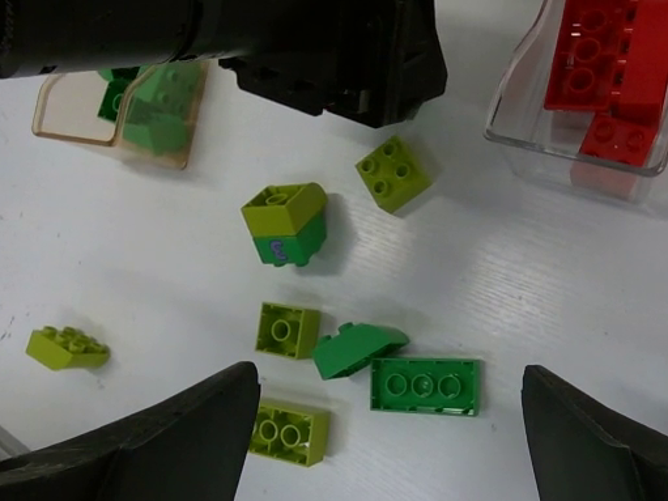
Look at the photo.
Input: Starting at the small lime brick located at (58, 349) in the picture, which horizontal direction leads toward the green block located at (394, 177), left or right?
a) right
b) left
Output: a)
Input: Suppose the small lime brick located at (58, 349) gets packed so it sits right over the green block located at (394, 177). In the photo, does the small lime brick located at (58, 349) move right or left?
a) left
b) right
Output: b)
